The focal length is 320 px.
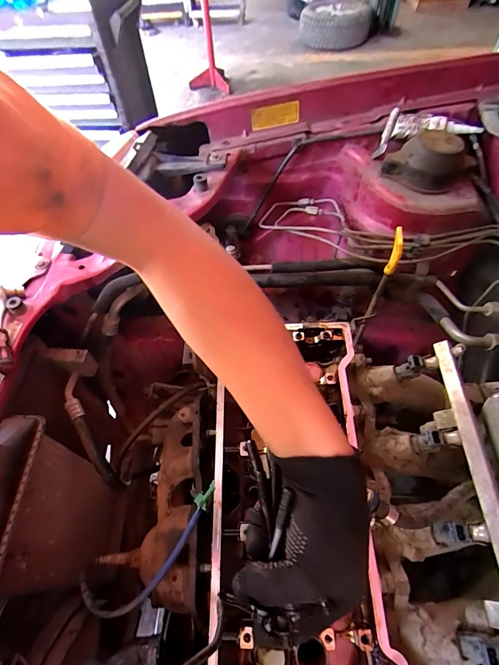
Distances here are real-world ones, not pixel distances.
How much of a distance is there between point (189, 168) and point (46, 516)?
540mm

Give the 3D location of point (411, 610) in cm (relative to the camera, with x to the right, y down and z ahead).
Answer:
(15.5, 26.8, 28.6)

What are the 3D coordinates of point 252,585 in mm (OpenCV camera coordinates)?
(2, 175, 206)

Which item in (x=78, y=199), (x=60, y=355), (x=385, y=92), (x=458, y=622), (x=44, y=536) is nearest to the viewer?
(x=78, y=199)

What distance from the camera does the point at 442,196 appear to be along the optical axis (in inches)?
19.69

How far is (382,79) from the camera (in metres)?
0.543

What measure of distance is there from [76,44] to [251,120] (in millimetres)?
1452

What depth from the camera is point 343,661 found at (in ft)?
0.878

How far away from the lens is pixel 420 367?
14.60 inches

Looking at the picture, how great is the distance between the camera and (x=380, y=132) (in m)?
0.555

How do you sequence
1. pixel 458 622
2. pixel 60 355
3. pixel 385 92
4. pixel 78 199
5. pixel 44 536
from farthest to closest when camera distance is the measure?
pixel 385 92, pixel 60 355, pixel 44 536, pixel 458 622, pixel 78 199

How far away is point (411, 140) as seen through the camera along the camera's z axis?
1.722 feet

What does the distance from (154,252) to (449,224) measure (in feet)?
1.523

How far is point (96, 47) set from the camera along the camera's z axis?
57.78 inches

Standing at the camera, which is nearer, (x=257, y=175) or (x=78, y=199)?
(x=78, y=199)

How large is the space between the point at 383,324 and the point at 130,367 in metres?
0.547

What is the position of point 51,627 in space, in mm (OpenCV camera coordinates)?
(-226, 337, 331)

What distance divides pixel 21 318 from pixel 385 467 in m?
0.508

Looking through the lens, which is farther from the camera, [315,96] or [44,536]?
[315,96]

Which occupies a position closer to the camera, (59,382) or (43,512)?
(43,512)

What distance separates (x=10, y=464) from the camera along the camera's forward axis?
342mm

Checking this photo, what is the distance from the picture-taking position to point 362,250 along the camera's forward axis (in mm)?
535

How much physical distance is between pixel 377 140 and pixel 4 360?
62.8 cm
